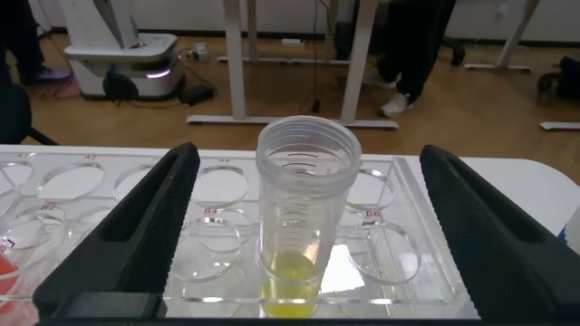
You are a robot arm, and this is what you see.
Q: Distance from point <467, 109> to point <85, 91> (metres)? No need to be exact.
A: Around 2.4 m
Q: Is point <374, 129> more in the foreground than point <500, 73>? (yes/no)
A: Yes
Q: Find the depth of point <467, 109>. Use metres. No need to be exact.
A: Around 1.9 m
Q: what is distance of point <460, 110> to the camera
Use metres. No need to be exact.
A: Around 1.8 m
